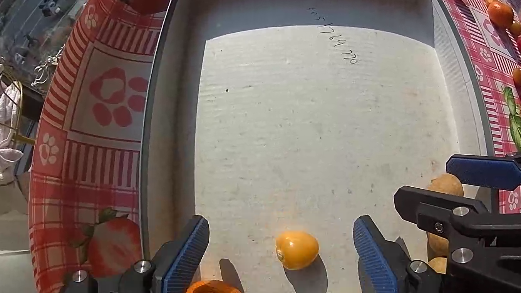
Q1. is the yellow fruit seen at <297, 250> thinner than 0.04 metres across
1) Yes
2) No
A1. 1)

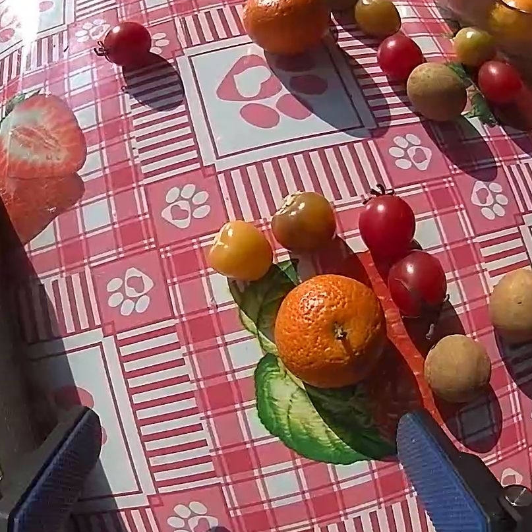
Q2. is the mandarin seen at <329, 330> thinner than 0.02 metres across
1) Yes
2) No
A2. 2)

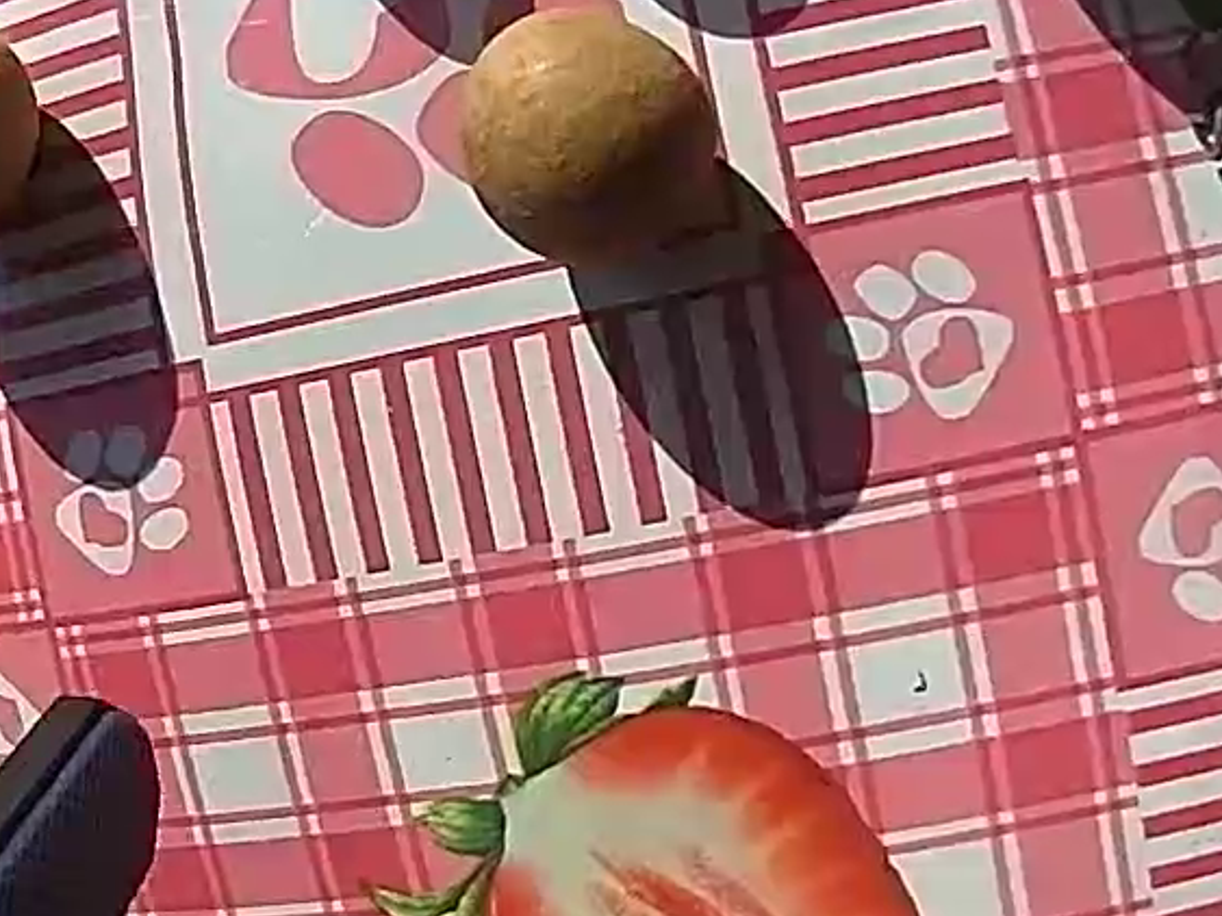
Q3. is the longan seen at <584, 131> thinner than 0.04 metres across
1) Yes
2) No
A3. 1)

